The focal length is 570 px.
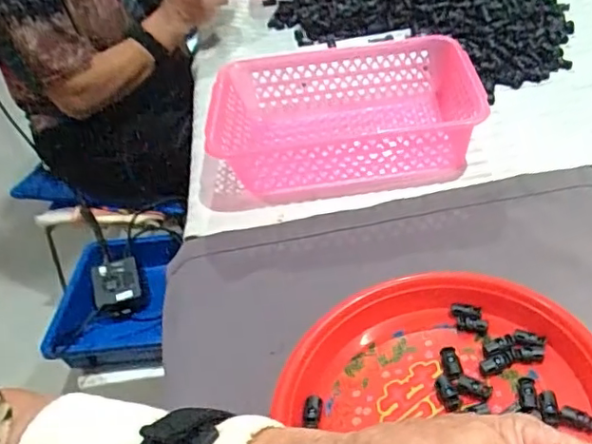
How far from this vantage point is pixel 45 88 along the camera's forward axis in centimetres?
95.2

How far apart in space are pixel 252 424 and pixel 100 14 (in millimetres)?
875

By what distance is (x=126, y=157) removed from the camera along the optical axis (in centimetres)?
107.5

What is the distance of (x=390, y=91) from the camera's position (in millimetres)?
786

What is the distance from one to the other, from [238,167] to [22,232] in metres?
1.630

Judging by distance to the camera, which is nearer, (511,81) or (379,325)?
(379,325)

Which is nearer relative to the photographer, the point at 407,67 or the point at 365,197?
the point at 365,197

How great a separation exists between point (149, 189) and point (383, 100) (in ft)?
1.627

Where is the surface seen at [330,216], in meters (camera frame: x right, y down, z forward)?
(0.041, -0.005, 0.623)

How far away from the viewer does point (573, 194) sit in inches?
22.58

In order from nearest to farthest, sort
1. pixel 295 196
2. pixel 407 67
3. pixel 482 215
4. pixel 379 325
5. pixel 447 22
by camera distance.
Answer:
pixel 379 325
pixel 482 215
pixel 295 196
pixel 407 67
pixel 447 22

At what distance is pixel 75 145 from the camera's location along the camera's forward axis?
1.098 meters

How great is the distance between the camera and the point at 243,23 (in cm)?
112.1

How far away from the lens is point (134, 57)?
97.0 cm

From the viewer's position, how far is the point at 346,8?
1032mm

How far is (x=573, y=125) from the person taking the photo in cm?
67.8

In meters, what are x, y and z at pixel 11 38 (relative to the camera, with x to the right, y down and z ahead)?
(-0.384, -0.251, 0.895)

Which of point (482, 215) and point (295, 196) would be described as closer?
point (482, 215)

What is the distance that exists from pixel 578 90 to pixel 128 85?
67.1cm

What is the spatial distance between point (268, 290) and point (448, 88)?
38.0cm

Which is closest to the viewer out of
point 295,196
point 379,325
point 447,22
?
point 379,325

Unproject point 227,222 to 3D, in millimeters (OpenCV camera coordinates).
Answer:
(-71, 3, 655)

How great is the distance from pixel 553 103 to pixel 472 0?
0.275 meters
